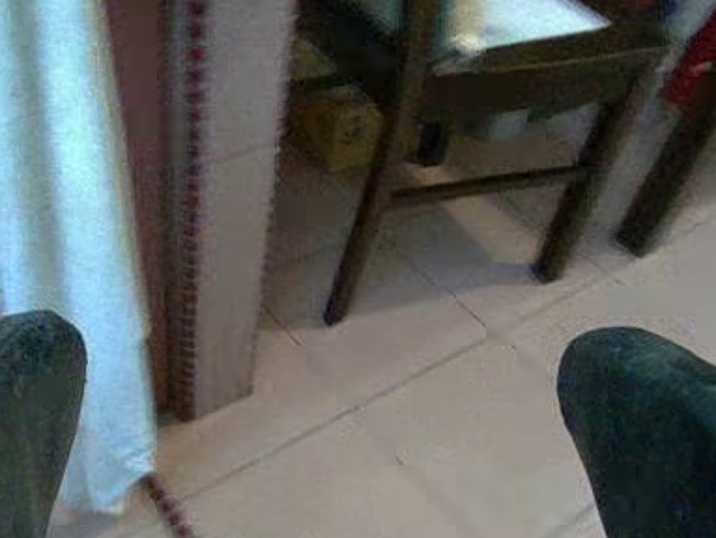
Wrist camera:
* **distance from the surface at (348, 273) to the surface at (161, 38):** 51.8 cm
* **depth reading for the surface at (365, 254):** 104.6 cm
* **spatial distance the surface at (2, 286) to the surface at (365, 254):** 56.4 cm
